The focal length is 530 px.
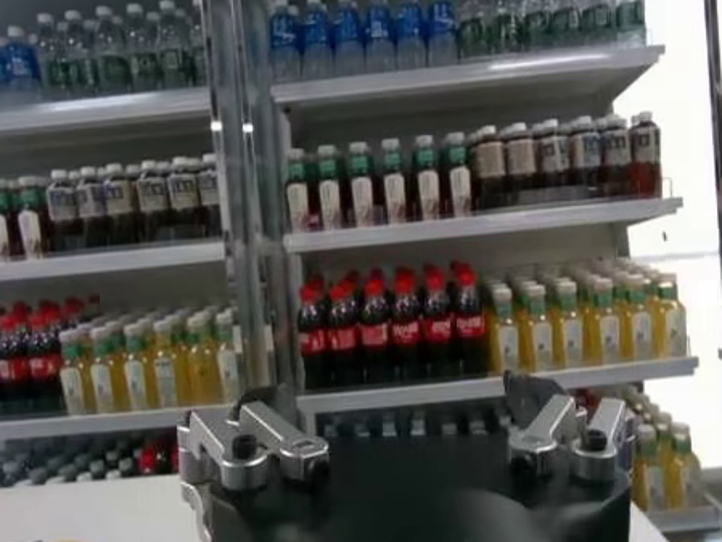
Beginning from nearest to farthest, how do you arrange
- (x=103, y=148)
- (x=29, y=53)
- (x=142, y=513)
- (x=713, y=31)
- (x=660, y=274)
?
1. (x=142, y=513)
2. (x=713, y=31)
3. (x=660, y=274)
4. (x=29, y=53)
5. (x=103, y=148)

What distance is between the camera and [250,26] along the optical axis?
1.114 meters

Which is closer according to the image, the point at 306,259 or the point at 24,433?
the point at 24,433

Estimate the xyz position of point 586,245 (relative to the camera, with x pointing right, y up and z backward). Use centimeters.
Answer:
(63.9, 7.3, -145.8)

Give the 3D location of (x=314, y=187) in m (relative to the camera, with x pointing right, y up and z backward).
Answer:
(-0.105, 0.191, -1.214)

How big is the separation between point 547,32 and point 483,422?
36.86 inches

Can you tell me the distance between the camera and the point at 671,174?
145.6 centimetres

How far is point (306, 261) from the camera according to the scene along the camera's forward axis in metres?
1.477

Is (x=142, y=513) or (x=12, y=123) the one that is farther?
(x=12, y=123)

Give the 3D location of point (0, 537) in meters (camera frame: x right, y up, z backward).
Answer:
(-0.372, -0.276, -0.562)

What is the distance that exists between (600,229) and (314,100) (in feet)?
2.841

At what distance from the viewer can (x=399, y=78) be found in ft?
3.846

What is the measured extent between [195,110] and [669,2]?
4.399ft

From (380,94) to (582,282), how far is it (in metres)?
0.633

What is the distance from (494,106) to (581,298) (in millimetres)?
593

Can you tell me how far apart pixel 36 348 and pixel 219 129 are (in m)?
0.663

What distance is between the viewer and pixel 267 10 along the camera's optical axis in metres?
1.178

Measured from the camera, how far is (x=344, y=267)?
4.837 ft

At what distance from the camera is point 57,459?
4.456 feet

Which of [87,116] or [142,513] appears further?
[87,116]

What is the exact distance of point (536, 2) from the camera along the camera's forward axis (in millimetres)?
1190

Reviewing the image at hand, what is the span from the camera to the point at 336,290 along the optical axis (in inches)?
46.57

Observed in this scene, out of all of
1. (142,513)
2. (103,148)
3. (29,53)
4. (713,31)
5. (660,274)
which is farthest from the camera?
(103,148)
